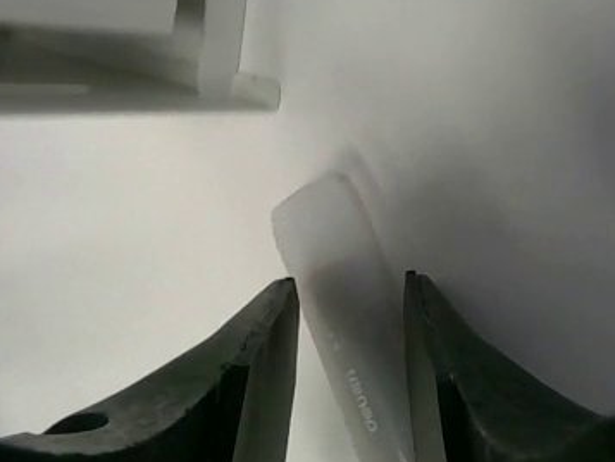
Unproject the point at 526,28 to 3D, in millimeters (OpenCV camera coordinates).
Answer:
(40, -37, 119)

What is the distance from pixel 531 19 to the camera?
0.389 feet

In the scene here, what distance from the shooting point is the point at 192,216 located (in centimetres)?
20.5

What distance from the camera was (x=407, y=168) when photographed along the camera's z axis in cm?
14.4

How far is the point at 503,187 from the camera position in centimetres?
12.8

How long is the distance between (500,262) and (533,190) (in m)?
0.016

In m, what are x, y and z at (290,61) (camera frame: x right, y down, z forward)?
(-0.004, -0.041, 0.165)

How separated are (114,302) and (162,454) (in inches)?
7.58

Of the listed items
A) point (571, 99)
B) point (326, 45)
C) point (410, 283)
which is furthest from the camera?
point (326, 45)

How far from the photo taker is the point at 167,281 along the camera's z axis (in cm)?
21.9

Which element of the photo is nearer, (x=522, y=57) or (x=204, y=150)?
(x=522, y=57)

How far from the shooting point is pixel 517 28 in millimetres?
121

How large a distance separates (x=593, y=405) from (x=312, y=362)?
0.074m

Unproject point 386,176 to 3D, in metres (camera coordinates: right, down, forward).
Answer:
(0.018, -0.012, 0.148)

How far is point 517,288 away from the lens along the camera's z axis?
12.8 cm

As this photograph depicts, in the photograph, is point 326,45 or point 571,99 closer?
point 571,99

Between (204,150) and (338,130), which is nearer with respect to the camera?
(338,130)

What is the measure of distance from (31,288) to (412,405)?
213 millimetres

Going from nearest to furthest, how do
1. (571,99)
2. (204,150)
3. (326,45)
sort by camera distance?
(571,99), (326,45), (204,150)

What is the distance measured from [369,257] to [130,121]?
0.347 feet

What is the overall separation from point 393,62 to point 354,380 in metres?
0.075

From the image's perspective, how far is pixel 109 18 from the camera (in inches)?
5.89

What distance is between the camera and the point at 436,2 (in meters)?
0.133
